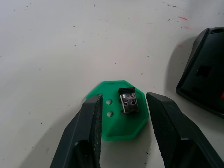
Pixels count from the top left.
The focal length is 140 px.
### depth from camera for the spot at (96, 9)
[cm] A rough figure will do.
18 centimetres.

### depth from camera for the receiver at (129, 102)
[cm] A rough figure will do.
10 centimetres.

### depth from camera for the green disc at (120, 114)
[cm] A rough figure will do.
10 centimetres.

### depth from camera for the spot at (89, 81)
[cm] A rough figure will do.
12 centimetres.

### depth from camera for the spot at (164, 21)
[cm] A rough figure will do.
17 centimetres.

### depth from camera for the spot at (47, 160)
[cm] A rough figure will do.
9 centimetres.

